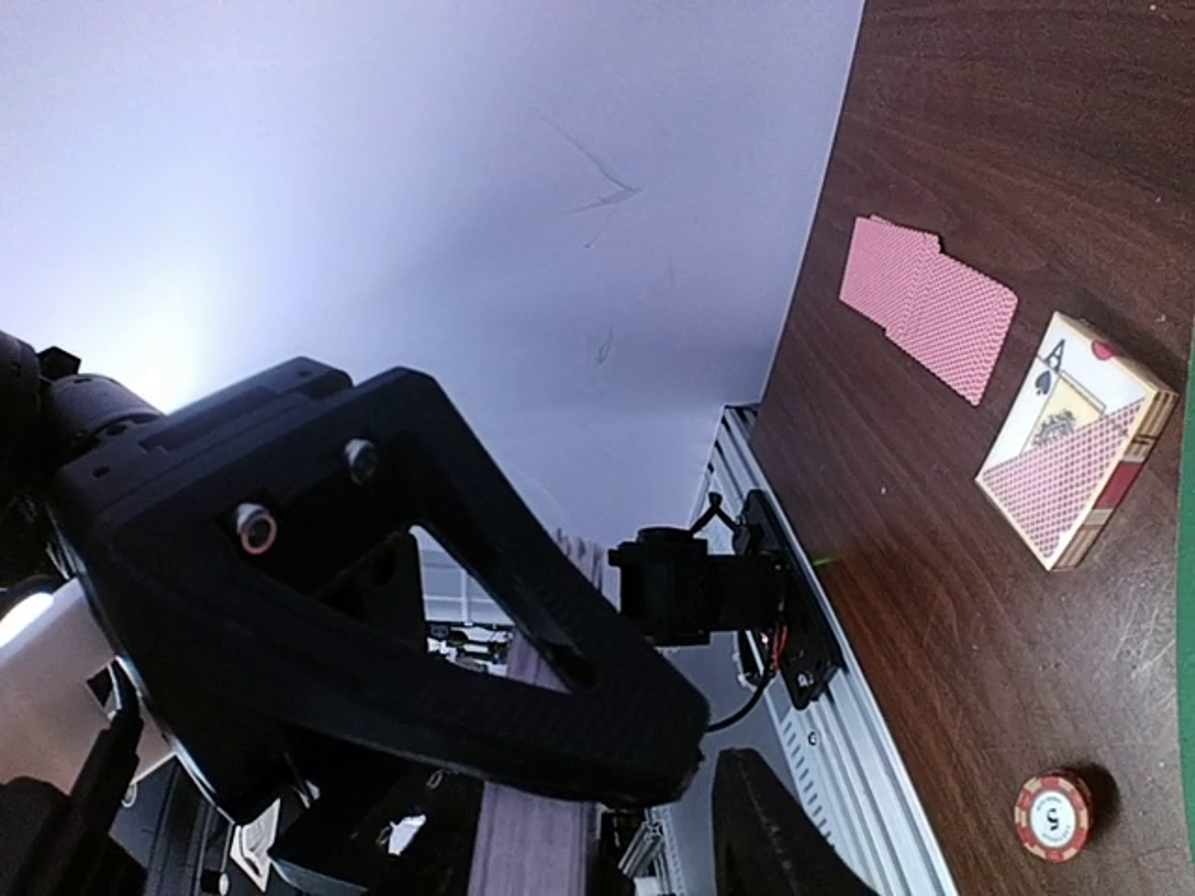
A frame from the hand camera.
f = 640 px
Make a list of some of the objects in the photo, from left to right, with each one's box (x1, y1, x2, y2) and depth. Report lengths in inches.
- red playing card: [840, 218, 939, 329]; 14.9 in
- red playing card: [887, 254, 1018, 405]; 12.3 in
- playing card box: [977, 314, 1178, 569]; 8.0 in
- red playing card: [980, 401, 1143, 556]; 8.9 in
- poker chip: [1014, 771, 1092, 862]; 7.5 in

